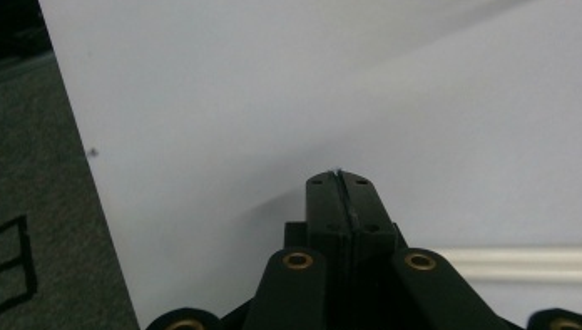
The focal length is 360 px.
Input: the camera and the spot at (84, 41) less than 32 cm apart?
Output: Yes.
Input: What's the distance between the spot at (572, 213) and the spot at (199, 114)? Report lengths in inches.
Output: Around 6 in.
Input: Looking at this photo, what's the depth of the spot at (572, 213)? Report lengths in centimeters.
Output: Approximately 12 cm.
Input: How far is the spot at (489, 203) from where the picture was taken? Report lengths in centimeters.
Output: Depth: 12 cm.
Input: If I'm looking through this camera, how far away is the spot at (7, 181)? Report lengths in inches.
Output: Roughly 35 in.
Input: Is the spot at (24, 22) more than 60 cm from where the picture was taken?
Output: Yes.
